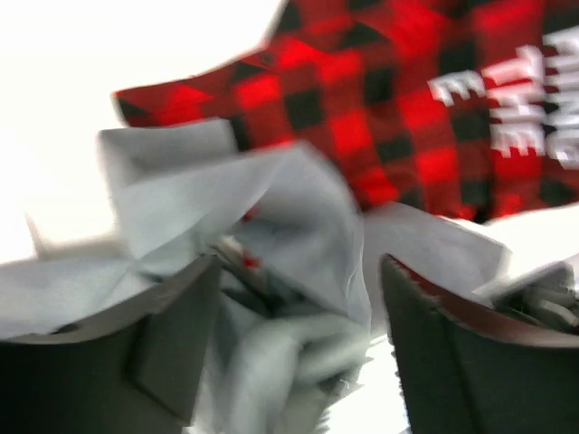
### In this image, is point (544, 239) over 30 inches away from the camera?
no

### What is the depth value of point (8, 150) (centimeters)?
Roughly 28.9 centimeters.

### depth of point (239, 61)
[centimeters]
32.9 centimeters, roughly.

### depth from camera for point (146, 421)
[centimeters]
Point (146, 421) sits about 8.3 centimeters away.

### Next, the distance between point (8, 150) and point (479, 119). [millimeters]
423 millimeters

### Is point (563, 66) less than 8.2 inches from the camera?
no

